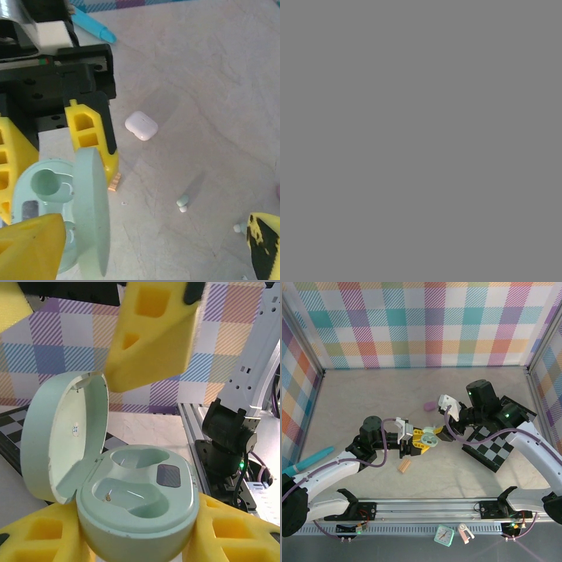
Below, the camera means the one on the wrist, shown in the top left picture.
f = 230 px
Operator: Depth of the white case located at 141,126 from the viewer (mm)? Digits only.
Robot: 432
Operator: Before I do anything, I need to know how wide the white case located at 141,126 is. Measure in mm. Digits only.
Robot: 59
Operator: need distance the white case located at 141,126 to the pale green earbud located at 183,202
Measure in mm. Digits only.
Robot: 154
